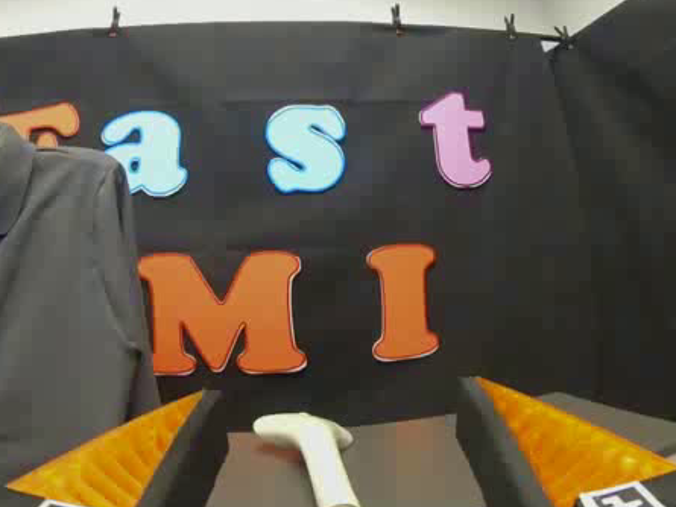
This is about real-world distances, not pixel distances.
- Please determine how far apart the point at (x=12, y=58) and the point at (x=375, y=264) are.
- 126.1 centimetres
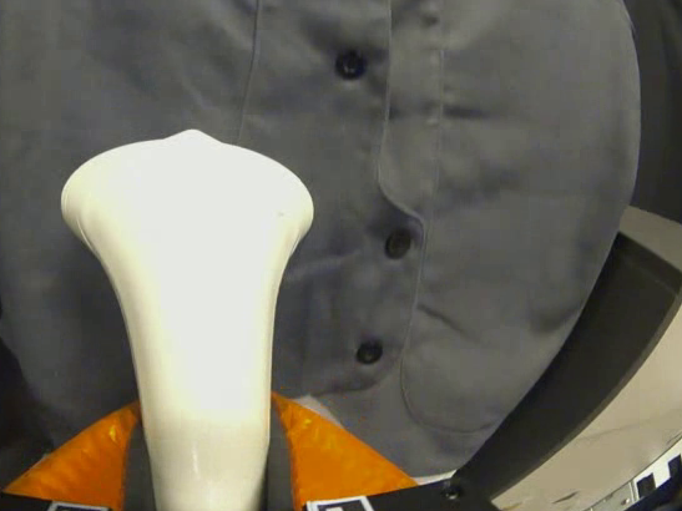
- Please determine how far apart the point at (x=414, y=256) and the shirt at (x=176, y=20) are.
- 20.7 centimetres
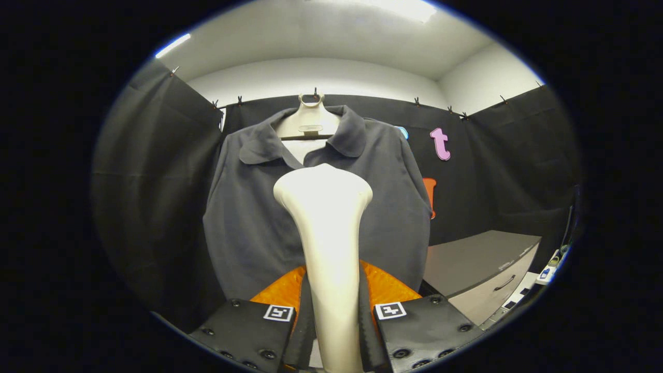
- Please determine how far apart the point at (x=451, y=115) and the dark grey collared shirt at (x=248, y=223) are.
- 182.0 centimetres
